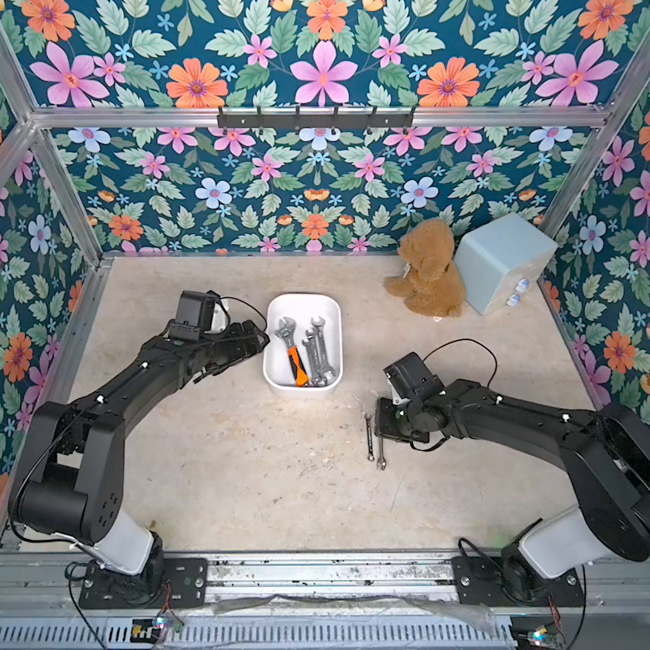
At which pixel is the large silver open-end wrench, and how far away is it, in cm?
(325, 373), 98.5 cm
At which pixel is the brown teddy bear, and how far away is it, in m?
(430, 284), 1.041 m
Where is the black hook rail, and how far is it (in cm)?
(295, 120), 94.0 cm
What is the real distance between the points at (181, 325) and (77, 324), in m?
0.537
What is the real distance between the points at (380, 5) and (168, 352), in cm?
68.8
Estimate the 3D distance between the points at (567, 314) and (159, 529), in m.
1.036
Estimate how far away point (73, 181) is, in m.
1.091
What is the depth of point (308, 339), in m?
1.054
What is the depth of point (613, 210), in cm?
97.7
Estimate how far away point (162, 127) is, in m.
0.986
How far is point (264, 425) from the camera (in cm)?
93.1
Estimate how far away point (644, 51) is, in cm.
84.7
